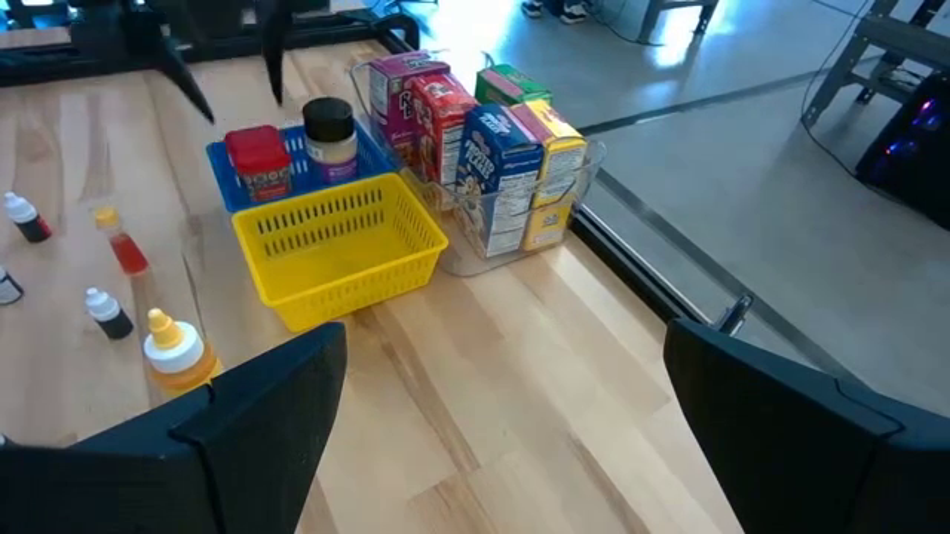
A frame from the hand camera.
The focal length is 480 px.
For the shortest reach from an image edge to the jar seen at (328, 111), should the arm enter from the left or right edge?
left
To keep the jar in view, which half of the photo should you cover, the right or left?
right
